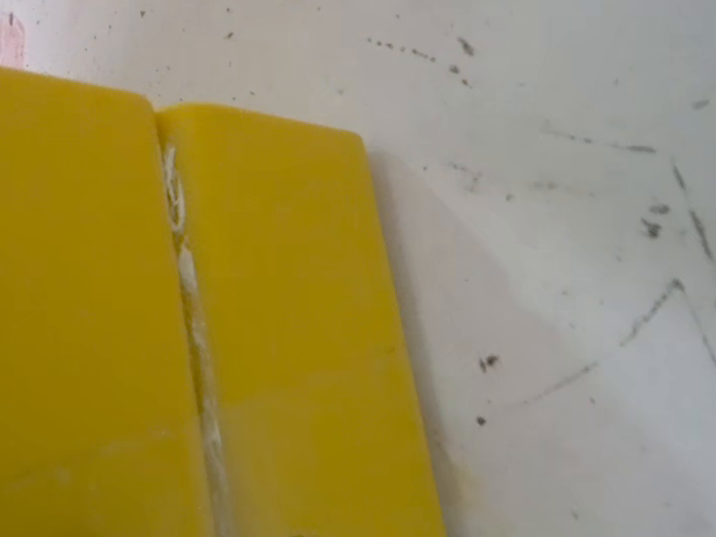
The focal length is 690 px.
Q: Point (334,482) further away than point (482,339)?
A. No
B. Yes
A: A
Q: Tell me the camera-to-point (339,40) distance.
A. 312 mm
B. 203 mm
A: B
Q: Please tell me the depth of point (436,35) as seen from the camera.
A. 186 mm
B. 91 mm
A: A
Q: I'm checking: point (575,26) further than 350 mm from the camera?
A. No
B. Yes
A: A
